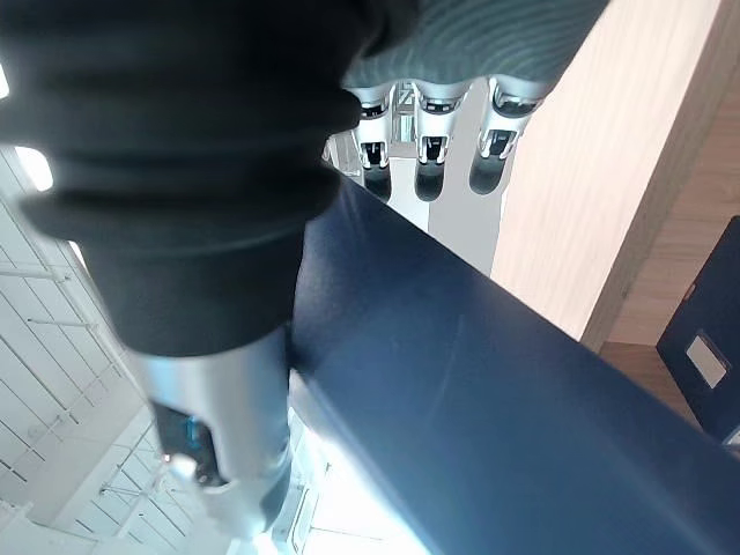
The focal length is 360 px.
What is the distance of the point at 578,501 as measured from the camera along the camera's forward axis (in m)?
0.069

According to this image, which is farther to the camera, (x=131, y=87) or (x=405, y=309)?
(x=405, y=309)

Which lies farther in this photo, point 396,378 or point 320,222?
point 320,222

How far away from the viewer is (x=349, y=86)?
96 millimetres

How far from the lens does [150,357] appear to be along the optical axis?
0.068 meters

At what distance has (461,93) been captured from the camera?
120mm

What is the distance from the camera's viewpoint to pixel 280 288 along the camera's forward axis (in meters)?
0.071

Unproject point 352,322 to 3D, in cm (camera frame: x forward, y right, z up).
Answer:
(9.7, 0.0, -0.7)

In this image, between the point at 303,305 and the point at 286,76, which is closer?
the point at 286,76

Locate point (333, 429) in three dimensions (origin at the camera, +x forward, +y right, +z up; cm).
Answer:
(8.6, -0.4, -3.2)

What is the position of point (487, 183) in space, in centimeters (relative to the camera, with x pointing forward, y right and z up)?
(17.9, 6.6, 5.5)

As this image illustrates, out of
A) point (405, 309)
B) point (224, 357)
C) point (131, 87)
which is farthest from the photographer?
point (405, 309)

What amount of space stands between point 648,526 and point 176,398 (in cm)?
9.6

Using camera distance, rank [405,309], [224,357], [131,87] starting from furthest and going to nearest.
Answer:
[405,309] > [224,357] > [131,87]

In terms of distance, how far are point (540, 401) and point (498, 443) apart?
1.4 cm

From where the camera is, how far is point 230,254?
0.199 ft

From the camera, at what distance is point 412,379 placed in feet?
0.282

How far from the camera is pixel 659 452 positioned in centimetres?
7.3

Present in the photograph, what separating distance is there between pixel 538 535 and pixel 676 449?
3.4cm

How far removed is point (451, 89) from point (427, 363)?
0.277 feet

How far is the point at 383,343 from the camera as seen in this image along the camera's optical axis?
92mm

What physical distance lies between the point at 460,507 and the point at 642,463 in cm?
3.7

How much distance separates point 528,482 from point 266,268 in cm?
6.5
